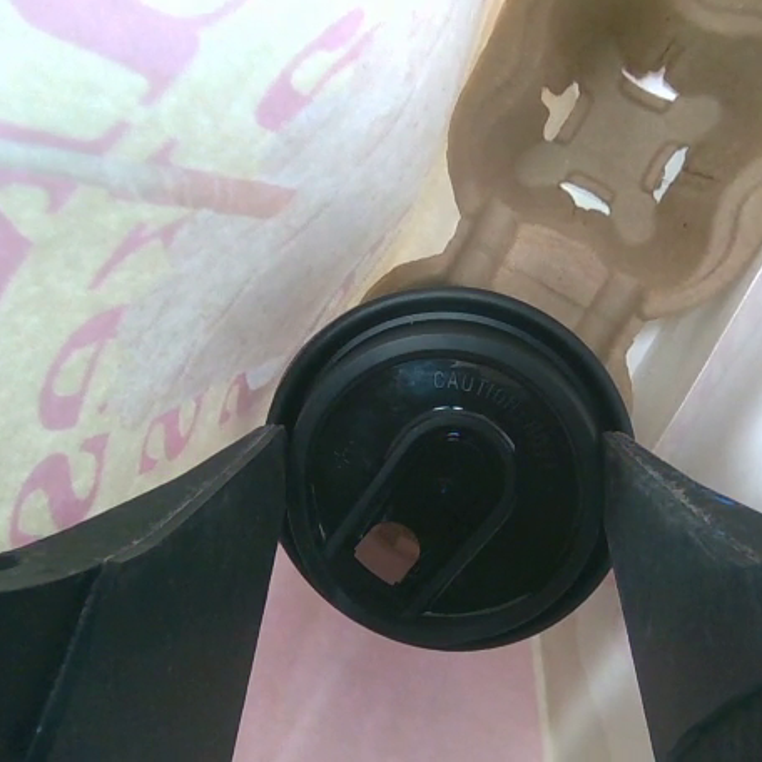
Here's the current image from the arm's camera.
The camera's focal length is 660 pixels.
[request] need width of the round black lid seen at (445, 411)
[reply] 6.7 cm
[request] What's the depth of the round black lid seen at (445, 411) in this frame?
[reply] 13.2 cm
